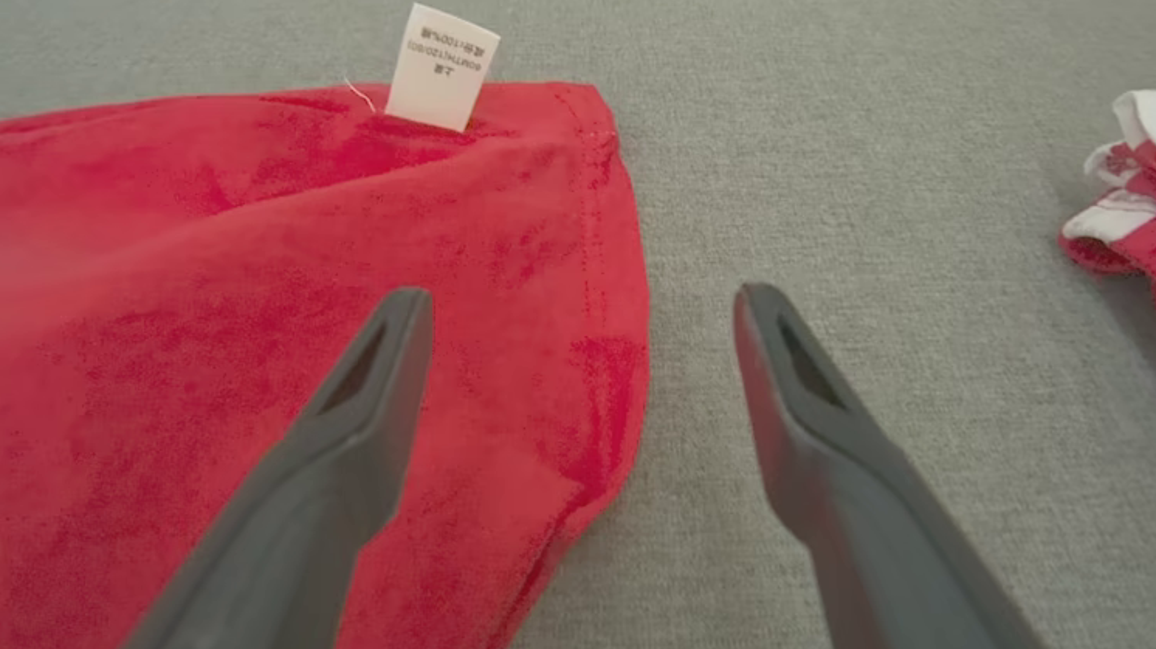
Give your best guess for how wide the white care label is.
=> 2.4 cm
